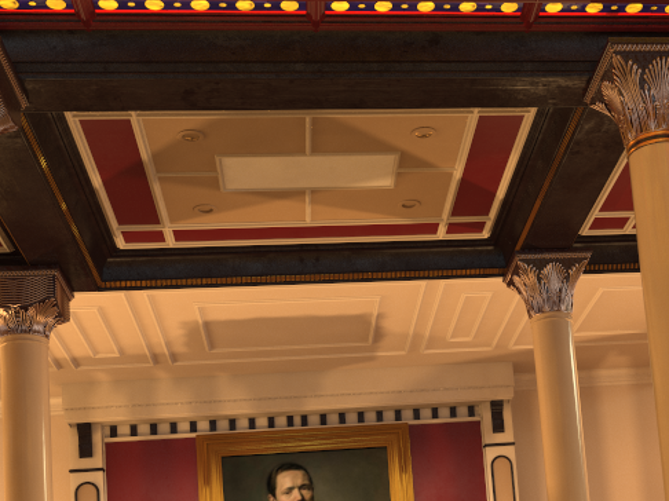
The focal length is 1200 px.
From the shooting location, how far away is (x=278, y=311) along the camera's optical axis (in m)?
12.5

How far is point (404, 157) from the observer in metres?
9.20

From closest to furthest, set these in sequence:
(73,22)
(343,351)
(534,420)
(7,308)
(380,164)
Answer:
(73,22)
(380,164)
(7,308)
(343,351)
(534,420)

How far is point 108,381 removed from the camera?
569 inches

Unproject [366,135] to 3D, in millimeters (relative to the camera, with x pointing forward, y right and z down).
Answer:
(8861, 225, -781)

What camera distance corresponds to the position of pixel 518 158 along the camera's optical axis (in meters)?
9.28

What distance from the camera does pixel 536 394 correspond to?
15.2m

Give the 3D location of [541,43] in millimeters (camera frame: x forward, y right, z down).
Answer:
(7579, 1236, -1231)

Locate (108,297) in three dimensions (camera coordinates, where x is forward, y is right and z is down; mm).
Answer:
(11930, -2110, 483)

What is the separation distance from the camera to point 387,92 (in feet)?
25.2

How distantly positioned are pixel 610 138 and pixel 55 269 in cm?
441

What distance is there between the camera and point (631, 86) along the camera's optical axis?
7217 millimetres

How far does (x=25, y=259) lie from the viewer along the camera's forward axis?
34.5ft

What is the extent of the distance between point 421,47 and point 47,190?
111 inches

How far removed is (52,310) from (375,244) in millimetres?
2661

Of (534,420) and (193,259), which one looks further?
(534,420)

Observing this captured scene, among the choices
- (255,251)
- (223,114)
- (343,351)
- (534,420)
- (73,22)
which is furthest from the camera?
(534,420)

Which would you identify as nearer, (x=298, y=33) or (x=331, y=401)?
(x=298, y=33)

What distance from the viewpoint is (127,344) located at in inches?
522

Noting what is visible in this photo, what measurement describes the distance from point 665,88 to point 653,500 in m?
8.77

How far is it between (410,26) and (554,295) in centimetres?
340

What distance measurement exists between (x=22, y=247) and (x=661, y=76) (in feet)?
16.2

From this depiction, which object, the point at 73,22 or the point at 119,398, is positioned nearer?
the point at 73,22
